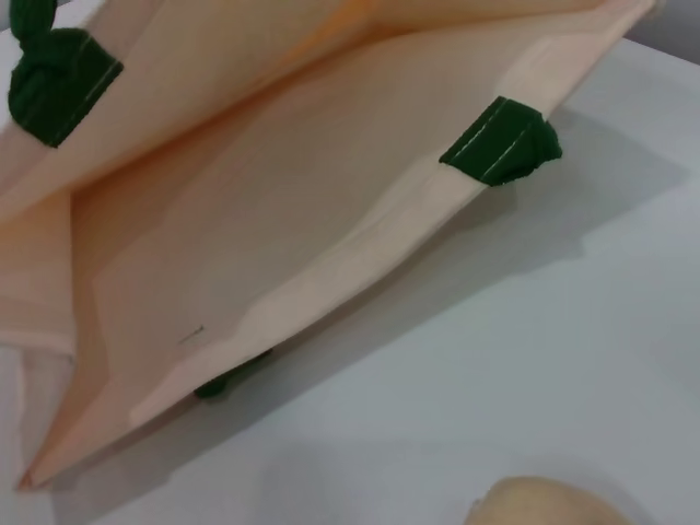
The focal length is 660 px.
Question: So how far is the spot at pixel 605,279 from the spot at pixel 219,405?
(A) 38 centimetres
(B) 17 centimetres
(C) 8 centimetres
Answer: B

Question: Please report the distance between the lens and the spot at pixel 623,258.
(A) 29 centimetres
(B) 49 centimetres
(C) 18 centimetres
Answer: A

Question: Distance of the spot at pixel 131,348 from the lens?
(A) 30 centimetres
(B) 103 centimetres
(C) 55 centimetres
(D) 16 centimetres
Answer: A

Question: camera to the spot at pixel 434,226 distance pls
(A) 14 centimetres
(B) 28 centimetres
Answer: B

Question: Could you estimate how far the spot at pixel 605,279 is from the camera?
(A) 49 centimetres
(B) 141 centimetres
(C) 29 centimetres
(D) 83 centimetres
Answer: C

Question: In this picture, how far from the camera is the spot at pixel 112,322?
(A) 46 centimetres
(B) 32 centimetres
Answer: B

